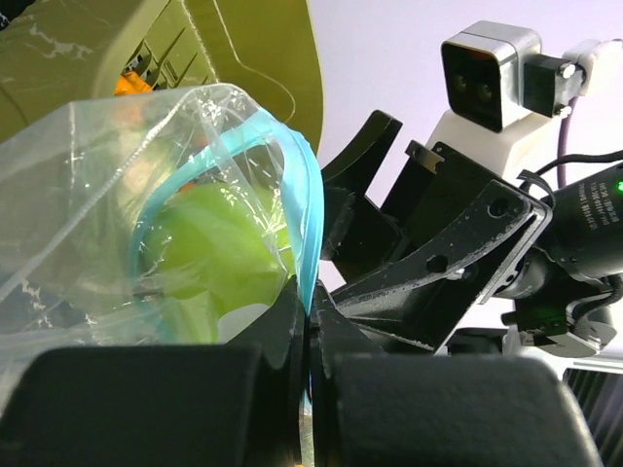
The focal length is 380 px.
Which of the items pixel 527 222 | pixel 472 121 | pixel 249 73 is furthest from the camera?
pixel 249 73

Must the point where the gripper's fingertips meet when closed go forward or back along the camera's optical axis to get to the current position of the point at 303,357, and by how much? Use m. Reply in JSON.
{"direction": "back", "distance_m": 0.063}

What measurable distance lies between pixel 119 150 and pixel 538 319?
0.274 meters

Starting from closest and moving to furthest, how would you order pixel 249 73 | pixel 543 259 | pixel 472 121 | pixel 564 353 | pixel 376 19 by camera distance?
pixel 472 121 → pixel 543 259 → pixel 564 353 → pixel 249 73 → pixel 376 19

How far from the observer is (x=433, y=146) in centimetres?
21.4

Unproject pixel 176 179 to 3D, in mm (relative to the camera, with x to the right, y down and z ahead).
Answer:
(-55, -23, 154)

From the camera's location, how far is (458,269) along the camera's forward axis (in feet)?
0.498

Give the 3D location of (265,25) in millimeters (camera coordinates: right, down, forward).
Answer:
(-56, -247, 440)

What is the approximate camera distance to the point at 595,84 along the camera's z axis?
167mm

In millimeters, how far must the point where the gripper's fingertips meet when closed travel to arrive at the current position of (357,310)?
25

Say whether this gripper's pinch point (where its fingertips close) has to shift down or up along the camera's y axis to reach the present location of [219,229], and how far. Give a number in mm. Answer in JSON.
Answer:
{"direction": "up", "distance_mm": 22}

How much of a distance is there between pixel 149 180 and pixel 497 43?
0.535 feet

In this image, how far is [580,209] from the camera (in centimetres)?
20.4

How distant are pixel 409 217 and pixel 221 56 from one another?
0.387 m

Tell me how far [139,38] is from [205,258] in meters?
0.110

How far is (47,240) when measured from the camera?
152 mm

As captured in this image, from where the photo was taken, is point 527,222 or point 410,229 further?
point 410,229

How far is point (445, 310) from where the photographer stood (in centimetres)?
17.1

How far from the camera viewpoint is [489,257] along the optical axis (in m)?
0.160

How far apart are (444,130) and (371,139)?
0.135 feet

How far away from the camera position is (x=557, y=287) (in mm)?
255

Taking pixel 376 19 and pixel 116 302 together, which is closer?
pixel 116 302

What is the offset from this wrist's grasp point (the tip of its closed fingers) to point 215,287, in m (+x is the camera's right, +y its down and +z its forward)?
(-0.037, 0.001, 0.001)

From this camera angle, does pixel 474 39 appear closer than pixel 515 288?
Yes

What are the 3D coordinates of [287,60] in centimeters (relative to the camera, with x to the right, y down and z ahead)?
(-3.2, -22.2, 47.5)

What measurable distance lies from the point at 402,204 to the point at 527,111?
8.0cm

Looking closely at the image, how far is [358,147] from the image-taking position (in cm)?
22.5
